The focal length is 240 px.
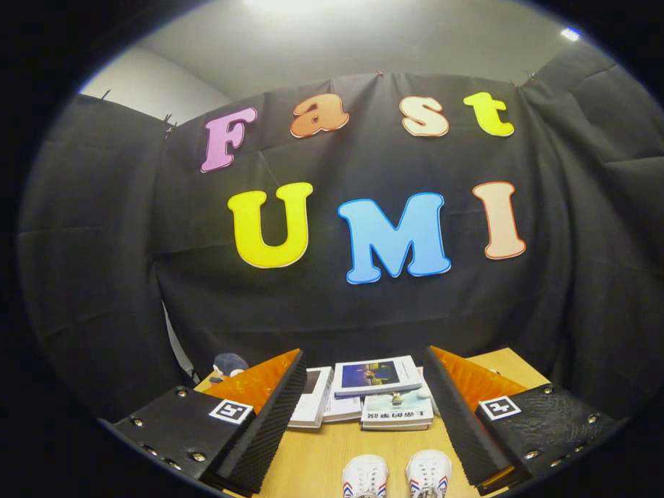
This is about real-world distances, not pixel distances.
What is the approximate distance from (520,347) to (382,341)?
586mm

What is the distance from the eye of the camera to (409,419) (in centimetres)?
37.5

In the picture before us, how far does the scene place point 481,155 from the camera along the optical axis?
72.2cm

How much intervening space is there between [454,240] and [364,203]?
341mm

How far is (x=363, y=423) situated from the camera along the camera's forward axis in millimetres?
403

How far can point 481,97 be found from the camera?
0.719m

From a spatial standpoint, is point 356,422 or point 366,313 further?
point 366,313

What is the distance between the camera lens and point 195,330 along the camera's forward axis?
0.959 metres

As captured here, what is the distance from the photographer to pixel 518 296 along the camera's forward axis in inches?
26.51

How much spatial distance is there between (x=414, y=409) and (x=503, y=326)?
0.544m

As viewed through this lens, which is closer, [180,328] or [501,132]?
[501,132]

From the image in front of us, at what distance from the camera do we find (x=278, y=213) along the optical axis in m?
0.873

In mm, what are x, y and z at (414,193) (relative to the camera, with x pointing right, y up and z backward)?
(279, 223, -772)

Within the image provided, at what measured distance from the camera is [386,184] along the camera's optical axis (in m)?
0.793

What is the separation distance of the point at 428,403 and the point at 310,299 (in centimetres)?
55.4

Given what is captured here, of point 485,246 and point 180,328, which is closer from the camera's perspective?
point 485,246

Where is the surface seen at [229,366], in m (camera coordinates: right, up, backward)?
(-0.290, -0.352, -0.530)

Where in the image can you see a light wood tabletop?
[321, 460]
